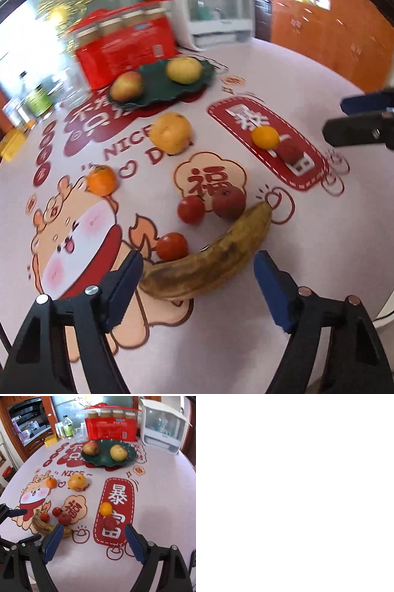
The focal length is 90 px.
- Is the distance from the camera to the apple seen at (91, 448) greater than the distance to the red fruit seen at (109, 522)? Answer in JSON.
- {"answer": true}
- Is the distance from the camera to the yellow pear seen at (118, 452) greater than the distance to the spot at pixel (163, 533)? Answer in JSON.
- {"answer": true}
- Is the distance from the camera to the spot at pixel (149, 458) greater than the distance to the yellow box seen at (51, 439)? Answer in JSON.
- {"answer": false}
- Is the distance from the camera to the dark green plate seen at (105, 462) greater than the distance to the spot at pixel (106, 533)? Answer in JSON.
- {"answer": true}
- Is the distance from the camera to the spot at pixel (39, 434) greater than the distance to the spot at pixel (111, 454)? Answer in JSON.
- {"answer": true}
